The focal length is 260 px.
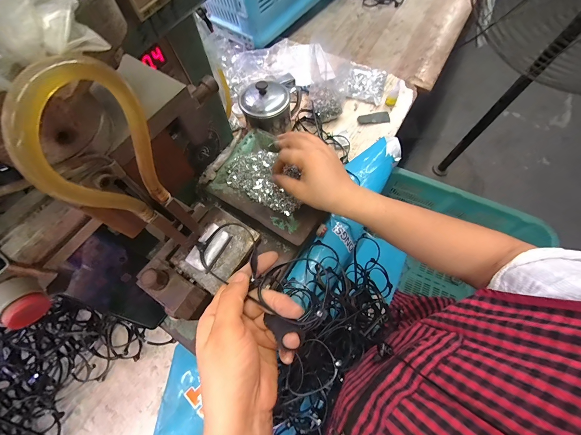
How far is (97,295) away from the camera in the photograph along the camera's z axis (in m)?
0.319

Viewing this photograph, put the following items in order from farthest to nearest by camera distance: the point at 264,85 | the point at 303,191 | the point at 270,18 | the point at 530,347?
the point at 270,18 → the point at 264,85 → the point at 303,191 → the point at 530,347

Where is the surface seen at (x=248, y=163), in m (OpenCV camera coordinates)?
(-0.075, -0.095, 0.459)

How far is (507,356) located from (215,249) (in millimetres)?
273

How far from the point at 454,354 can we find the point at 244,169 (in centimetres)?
38.1

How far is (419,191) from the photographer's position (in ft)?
4.221

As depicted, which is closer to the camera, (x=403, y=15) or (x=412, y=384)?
(x=412, y=384)

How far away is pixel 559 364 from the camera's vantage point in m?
0.185

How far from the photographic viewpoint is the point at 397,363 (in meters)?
0.276

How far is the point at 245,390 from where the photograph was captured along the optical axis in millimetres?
191

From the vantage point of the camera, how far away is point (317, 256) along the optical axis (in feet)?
1.528

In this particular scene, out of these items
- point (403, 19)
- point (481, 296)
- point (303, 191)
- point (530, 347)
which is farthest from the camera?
point (403, 19)

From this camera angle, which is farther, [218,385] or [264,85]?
[264,85]

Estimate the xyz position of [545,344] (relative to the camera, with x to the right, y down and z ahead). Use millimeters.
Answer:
(196, 98, 201)

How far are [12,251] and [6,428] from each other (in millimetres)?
401

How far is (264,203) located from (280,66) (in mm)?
454

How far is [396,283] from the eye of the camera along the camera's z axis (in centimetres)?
69.4

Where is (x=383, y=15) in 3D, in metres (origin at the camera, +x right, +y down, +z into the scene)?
(0.395, -0.853, 1.102)

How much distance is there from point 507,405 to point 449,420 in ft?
0.134

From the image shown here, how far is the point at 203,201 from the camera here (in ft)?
1.556

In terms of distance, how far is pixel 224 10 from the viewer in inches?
27.63

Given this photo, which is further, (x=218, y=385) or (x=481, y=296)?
(x=481, y=296)

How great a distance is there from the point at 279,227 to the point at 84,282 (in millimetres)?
254
